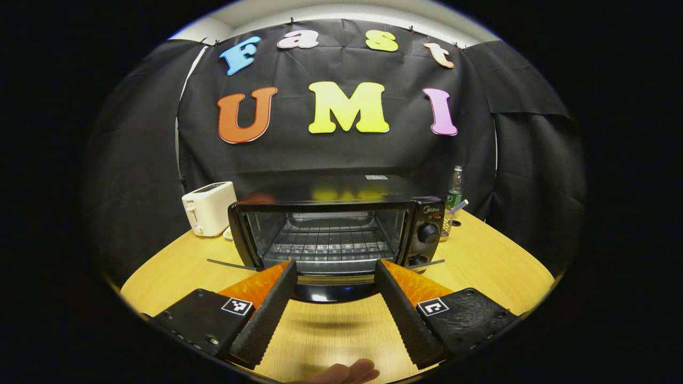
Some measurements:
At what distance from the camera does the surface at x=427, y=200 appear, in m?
0.202 m

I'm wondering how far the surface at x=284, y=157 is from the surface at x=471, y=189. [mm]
897 mm

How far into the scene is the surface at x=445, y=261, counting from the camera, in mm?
278 mm

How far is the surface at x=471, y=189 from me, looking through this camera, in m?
0.674 m

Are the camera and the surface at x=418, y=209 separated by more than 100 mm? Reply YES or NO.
YES

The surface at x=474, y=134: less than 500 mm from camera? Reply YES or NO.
NO

